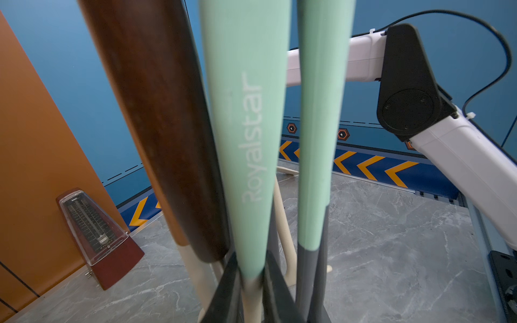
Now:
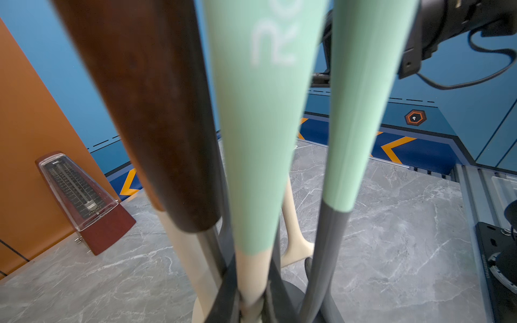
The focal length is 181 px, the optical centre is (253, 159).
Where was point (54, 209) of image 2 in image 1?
[67, 242]
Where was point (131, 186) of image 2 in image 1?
[140, 217]
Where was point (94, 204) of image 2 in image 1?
[106, 238]
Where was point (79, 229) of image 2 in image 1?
[91, 264]
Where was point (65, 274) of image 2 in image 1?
[74, 311]
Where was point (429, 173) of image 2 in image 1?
[436, 197]
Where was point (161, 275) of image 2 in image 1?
[168, 311]
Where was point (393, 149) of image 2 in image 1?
[397, 174]
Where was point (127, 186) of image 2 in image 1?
[136, 216]
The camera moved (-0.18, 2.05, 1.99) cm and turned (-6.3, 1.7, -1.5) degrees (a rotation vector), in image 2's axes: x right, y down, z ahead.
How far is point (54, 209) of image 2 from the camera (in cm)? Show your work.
In image 1: (67, 242)
Lens distortion: small
Without the rotation = (67, 242) rotated by (6.3, -1.7, 1.5) degrees = (62, 216)
Parallax in x = 62 − 54 = 8 px, too small to triangulate
Depth by eye ≈ 42.3 cm
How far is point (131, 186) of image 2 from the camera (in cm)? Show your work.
In image 1: (140, 217)
Lens distortion: small
Without the rotation = (140, 217) rotated by (6.3, -1.7, 1.5) degrees = (134, 194)
Parallax in y = 194 − 186 = 8 px, too small to triangulate
Depth by eye ≈ 55.3 cm
